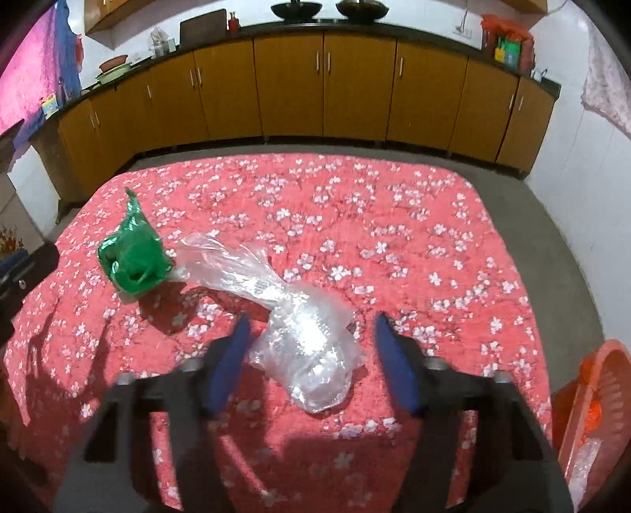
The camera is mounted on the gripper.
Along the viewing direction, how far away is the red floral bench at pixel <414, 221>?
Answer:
approx. 0.189 m
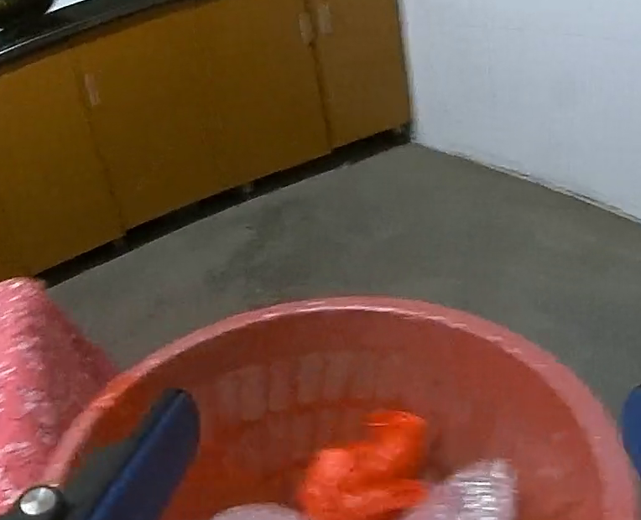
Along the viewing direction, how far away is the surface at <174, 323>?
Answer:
approx. 1.250 m
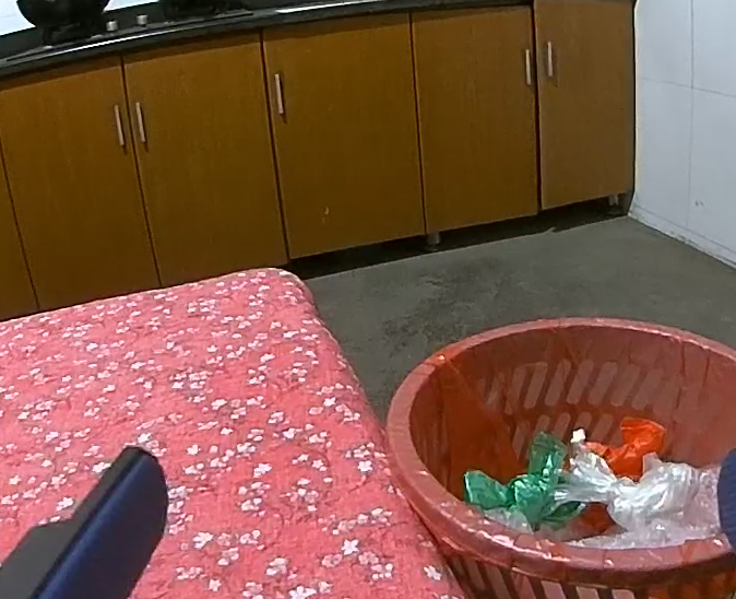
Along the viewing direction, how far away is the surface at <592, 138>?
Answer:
approx. 1.979 m
